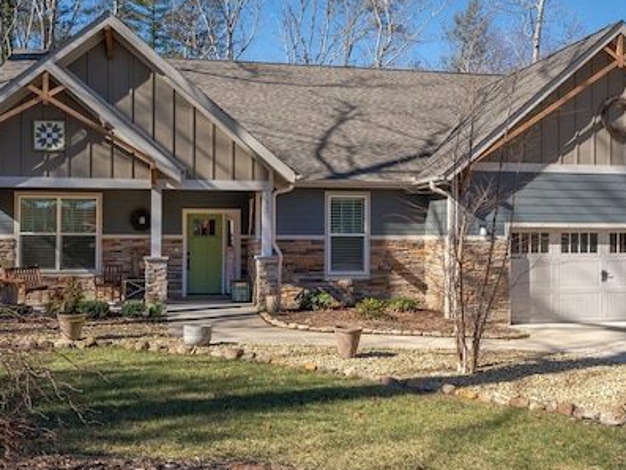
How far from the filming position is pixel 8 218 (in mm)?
15075

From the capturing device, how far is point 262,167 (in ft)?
44.6

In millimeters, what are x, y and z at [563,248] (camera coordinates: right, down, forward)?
(5114, 271, 13875)

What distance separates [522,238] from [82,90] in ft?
29.3

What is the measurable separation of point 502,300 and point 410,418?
703 cm

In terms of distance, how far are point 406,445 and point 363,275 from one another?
29.4 feet

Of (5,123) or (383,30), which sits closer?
(5,123)

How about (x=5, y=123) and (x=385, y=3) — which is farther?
(x=385, y=3)

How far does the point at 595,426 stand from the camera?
6.89m

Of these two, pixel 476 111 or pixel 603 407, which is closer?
pixel 603 407

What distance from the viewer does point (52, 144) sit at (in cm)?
1270

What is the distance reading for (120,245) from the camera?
15.4 metres

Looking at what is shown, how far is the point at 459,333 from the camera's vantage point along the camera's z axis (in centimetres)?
894

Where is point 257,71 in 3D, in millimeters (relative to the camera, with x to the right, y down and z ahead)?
(-1573, -4662, 19423)

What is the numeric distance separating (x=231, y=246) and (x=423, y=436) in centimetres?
1064

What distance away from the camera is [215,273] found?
16.6 m

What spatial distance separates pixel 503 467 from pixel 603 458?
984mm

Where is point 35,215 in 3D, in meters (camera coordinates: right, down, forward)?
(-6.11, -0.44, 15.13)

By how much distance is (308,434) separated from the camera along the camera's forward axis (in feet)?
20.9

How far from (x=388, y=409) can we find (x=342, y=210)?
26.5ft

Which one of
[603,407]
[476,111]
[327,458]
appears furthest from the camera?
[476,111]

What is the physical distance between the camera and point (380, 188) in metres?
14.9

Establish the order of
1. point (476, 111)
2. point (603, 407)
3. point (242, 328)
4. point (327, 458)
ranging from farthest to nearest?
point (476, 111), point (242, 328), point (603, 407), point (327, 458)
